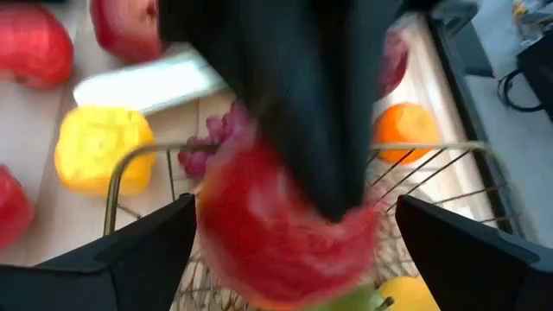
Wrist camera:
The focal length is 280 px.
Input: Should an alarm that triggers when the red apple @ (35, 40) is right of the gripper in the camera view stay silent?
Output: yes
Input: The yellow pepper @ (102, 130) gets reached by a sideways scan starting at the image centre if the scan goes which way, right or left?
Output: left
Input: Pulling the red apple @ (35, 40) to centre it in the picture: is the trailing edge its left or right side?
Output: left
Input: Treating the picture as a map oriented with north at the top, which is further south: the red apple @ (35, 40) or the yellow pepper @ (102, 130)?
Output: the yellow pepper
